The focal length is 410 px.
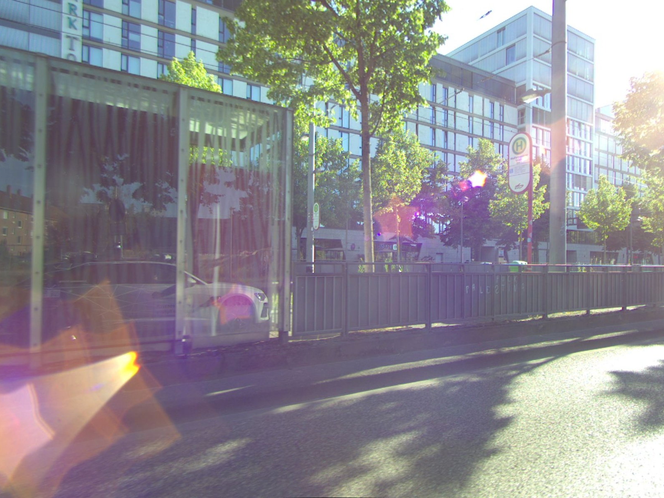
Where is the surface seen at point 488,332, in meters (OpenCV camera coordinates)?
(2.47, 1.27, 6.42)

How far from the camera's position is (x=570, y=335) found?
6.72 m

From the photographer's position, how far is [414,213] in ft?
121

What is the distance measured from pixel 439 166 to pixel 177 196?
33.9 meters

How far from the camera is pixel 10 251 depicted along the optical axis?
3.64 m

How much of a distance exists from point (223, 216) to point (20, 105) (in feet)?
6.66

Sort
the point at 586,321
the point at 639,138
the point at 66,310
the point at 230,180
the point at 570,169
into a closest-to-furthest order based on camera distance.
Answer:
1. the point at 66,310
2. the point at 230,180
3. the point at 586,321
4. the point at 639,138
5. the point at 570,169

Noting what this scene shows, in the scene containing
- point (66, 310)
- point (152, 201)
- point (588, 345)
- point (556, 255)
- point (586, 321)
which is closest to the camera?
point (66, 310)

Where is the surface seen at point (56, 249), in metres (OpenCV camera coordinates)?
(-2.54, 0.00, 3.81)

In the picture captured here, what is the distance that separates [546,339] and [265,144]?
5.11m

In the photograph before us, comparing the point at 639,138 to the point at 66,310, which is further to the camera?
the point at 639,138

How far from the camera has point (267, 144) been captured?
5.06m

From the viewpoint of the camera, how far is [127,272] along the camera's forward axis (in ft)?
13.7

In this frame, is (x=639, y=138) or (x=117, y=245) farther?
(x=639, y=138)

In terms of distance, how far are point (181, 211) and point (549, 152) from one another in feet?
25.3

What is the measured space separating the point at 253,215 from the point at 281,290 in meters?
0.91

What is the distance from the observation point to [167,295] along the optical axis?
4.29m

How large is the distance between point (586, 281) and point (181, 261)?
309 inches

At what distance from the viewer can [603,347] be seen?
21.6 ft

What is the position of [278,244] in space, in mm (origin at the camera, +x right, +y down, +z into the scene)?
(-647, -53, 4914)

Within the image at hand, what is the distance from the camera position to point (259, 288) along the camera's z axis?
15.9 ft

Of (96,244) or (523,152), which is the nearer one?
(96,244)

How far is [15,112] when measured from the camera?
3.69m
